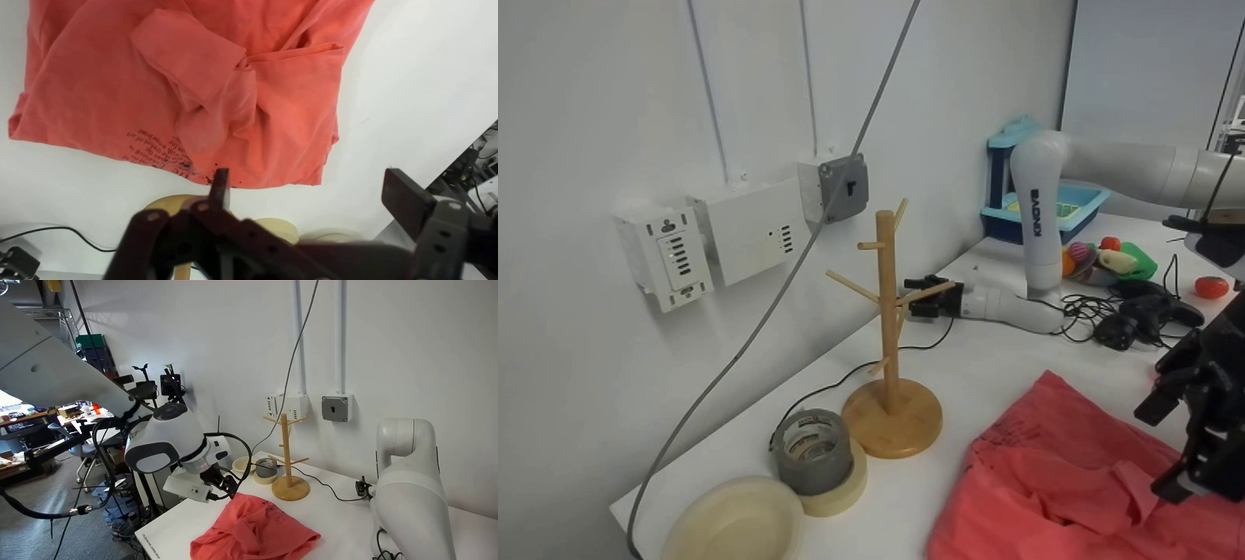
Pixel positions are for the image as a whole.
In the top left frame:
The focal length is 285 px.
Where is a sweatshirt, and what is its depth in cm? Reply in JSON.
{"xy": [249, 155], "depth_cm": 35.4}
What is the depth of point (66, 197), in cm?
42.8
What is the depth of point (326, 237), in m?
0.546
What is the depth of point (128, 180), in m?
0.411
